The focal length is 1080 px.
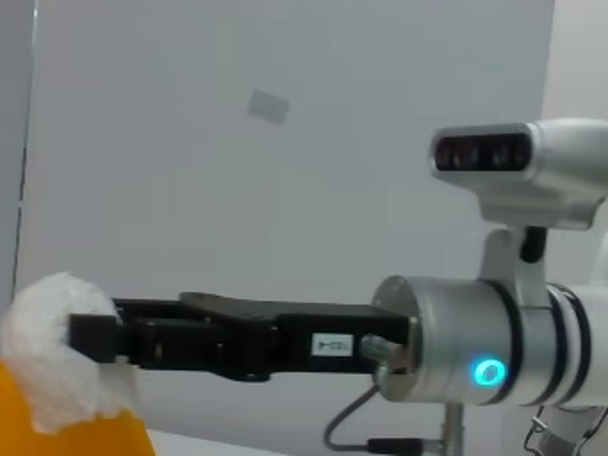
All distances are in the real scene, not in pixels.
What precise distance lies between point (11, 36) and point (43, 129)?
0.273ft

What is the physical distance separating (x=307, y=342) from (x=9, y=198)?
1.509 feet

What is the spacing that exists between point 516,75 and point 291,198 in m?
0.192

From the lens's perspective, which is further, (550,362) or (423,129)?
(423,129)

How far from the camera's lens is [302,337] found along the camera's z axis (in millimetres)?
487

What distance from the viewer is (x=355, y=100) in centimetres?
84.7

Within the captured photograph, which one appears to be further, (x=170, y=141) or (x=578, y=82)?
(x=578, y=82)

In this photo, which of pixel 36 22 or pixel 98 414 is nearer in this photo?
pixel 98 414

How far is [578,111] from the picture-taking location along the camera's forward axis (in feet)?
7.697

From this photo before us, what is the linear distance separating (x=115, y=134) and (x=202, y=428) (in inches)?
9.90

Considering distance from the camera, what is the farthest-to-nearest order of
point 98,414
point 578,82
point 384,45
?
point 578,82, point 384,45, point 98,414

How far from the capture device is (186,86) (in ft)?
2.839

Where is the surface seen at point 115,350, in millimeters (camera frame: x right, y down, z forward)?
(-81, 53, 461)

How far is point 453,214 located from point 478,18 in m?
0.148

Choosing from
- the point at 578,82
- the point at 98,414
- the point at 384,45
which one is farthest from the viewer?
the point at 578,82

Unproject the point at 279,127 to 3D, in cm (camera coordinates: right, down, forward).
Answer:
(-2.0, -8.0, 85.7)

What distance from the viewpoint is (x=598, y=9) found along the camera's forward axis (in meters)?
2.321

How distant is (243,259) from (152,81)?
0.531 ft

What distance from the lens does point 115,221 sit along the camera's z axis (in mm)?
883

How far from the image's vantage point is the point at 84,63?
0.875 metres

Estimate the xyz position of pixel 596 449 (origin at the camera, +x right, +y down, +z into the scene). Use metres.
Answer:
(0.621, 0.476, 2.412)

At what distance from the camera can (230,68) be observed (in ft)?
2.819

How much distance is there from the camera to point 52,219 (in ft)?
2.919
